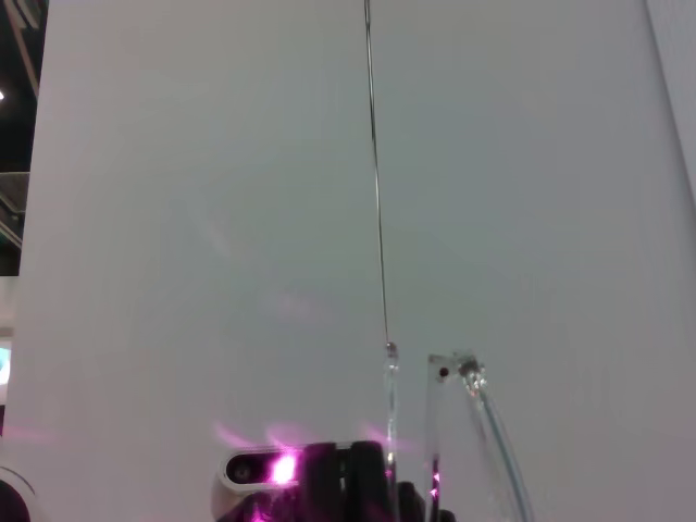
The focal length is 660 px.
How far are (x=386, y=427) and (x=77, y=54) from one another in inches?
21.97

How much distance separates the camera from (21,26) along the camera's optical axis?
9.353 ft

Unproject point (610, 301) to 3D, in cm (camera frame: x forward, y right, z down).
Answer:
(70.4, 27.1, 4.2)

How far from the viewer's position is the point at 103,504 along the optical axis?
2.168ft

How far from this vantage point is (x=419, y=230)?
0.726 meters

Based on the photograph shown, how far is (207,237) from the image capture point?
73.1cm

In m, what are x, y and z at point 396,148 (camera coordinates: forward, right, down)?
(0.746, 0.046, -0.129)

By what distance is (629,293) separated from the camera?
27.76 inches

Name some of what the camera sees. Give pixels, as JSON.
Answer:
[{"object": "glasses", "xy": [462, 375]}]

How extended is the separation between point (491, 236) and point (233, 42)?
37.5 centimetres

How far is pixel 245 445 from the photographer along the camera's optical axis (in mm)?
674

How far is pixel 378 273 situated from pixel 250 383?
17.9 cm

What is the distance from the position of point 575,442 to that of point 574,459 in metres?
0.017

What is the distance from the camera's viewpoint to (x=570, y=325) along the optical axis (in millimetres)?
699

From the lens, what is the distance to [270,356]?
27.50 inches
